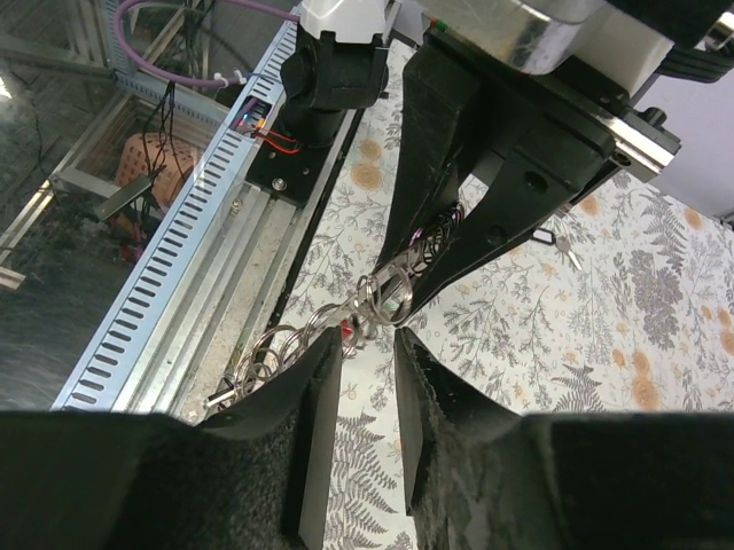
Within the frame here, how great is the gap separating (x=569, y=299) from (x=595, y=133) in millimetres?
514

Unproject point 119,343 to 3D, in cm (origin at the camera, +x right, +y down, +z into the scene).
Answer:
(-21.3, 5.3, 37.8)

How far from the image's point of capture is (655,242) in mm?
690

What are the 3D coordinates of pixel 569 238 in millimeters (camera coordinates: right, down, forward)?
(276, -57, 622)

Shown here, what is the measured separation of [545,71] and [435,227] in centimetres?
11.0

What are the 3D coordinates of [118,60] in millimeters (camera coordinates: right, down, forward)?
(-496, -433, 871)

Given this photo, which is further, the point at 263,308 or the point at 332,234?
the point at 332,234

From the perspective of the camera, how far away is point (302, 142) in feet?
1.642

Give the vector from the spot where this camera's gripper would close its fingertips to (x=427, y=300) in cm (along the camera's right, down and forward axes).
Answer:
(2.4, -1.0, 4.0)

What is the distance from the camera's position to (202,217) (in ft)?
1.454

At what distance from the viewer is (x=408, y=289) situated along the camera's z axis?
175 mm

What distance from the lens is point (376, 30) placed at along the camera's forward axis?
1.270 feet

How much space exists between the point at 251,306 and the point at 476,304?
0.840 feet

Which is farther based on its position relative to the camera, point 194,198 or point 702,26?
point 194,198

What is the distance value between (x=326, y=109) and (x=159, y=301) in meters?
0.246

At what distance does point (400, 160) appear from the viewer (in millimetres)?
159

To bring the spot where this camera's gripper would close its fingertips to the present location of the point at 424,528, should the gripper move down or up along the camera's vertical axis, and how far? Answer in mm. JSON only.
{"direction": "down", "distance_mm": 25}

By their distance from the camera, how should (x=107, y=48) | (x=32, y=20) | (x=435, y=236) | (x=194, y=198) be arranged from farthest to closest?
(x=107, y=48) → (x=32, y=20) → (x=194, y=198) → (x=435, y=236)

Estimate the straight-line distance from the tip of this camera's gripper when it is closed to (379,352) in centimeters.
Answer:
31.6

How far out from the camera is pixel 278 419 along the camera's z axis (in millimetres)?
75

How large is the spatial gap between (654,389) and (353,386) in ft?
1.354

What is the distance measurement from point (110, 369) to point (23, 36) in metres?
0.739

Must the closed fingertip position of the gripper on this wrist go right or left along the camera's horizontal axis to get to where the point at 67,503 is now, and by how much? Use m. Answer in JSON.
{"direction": "left", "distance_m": 0.020}

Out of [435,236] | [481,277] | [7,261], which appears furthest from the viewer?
[481,277]

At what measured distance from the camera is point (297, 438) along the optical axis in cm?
6.5

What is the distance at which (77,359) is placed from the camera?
362 mm

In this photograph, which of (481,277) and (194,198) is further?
(481,277)
